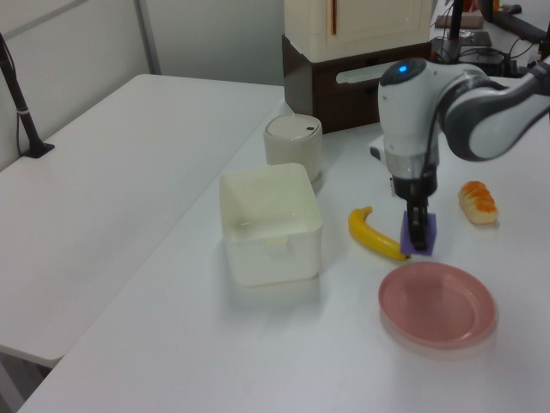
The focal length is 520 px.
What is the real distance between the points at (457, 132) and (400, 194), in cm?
19.6
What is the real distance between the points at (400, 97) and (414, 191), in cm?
18.2
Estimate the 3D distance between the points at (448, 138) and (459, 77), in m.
0.10
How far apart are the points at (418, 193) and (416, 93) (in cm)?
18.9
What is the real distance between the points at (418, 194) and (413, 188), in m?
0.01
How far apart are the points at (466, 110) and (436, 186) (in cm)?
20.1
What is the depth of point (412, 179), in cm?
89.9
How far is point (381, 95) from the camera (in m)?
0.80
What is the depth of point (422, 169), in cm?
85.2
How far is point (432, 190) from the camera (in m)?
0.90
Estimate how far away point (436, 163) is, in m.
0.86
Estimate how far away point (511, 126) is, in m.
0.72
